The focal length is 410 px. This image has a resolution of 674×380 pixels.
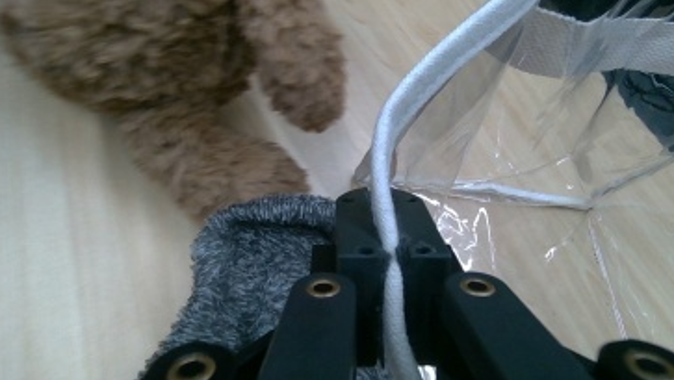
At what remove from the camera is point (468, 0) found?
46.2 centimetres

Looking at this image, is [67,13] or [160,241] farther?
[160,241]

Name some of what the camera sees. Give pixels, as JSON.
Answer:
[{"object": "white rim cord", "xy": [387, 201]}]

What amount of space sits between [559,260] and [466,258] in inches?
3.06

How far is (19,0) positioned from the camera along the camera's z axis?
19.6 cm

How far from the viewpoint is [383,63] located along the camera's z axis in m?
0.377

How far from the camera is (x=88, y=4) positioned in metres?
0.194

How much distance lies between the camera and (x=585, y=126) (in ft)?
1.278

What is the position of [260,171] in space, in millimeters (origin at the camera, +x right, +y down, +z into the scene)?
(-42, -10, 226)

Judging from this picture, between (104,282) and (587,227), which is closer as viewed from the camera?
(104,282)

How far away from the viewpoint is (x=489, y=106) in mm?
370

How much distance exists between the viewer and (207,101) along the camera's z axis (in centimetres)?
24.4

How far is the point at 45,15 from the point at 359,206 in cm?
19.2

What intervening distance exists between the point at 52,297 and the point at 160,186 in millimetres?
87

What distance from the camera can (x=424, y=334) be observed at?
8.1 centimetres

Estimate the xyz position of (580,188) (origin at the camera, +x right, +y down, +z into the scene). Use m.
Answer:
(0.212, -0.002, 0.346)

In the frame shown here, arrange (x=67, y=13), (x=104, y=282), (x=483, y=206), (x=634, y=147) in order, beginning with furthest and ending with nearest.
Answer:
(x=634, y=147)
(x=483, y=206)
(x=104, y=282)
(x=67, y=13)
